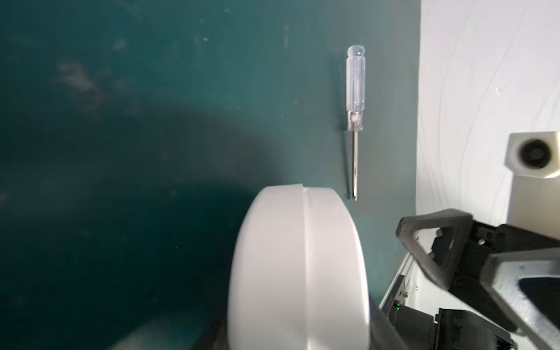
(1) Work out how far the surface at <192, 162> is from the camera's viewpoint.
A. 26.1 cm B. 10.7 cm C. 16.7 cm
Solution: B
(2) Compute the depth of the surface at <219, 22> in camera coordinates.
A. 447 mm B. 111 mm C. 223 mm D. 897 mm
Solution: B
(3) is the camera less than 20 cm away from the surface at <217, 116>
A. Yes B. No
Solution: A
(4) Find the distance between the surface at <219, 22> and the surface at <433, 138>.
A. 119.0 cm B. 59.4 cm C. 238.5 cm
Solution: B
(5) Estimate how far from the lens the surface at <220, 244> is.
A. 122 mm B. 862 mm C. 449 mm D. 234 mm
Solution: A
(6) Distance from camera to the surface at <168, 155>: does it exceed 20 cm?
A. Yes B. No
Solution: B
